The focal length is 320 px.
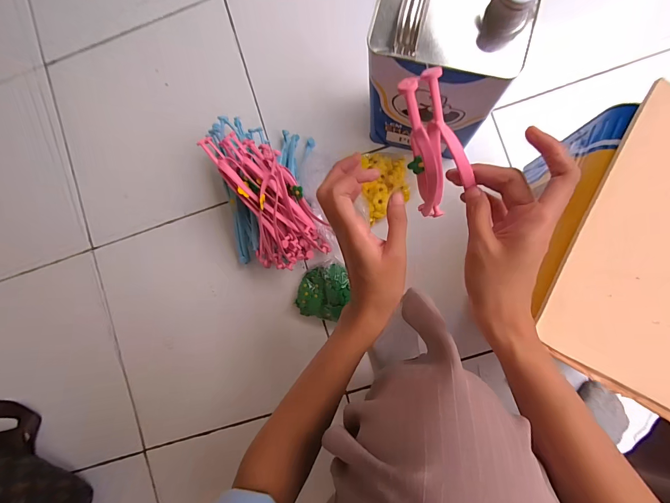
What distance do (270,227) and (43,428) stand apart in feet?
1.93

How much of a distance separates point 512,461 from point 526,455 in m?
0.01

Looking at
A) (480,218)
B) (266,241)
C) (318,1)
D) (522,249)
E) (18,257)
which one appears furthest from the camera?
(18,257)

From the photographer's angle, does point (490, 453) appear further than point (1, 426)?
No

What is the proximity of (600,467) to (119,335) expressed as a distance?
711 mm

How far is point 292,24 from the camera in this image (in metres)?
0.62

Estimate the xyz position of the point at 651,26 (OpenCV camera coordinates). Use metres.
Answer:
(0.597, -0.423, 0.592)

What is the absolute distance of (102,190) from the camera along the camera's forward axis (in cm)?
67.4

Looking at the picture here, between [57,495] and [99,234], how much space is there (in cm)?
45.3

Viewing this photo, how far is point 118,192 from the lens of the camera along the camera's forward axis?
2.273 ft

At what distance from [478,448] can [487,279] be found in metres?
0.11

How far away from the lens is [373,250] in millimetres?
259

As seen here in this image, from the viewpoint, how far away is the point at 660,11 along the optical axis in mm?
578

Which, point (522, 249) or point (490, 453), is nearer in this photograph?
point (490, 453)

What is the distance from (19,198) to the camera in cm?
92.5

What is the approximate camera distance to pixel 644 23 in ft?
1.97

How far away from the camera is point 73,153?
65.5cm

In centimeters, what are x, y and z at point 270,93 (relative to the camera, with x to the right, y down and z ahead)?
(-12.1, -30.1, 61.9)

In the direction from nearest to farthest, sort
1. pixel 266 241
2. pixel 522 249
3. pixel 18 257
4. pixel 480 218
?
pixel 522 249 → pixel 480 218 → pixel 266 241 → pixel 18 257

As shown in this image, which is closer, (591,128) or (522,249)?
(522,249)

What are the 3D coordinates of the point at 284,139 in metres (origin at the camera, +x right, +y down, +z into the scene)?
(-0.090, -0.203, 0.583)

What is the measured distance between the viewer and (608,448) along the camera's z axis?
0.20 m

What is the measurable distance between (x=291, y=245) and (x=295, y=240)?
12mm
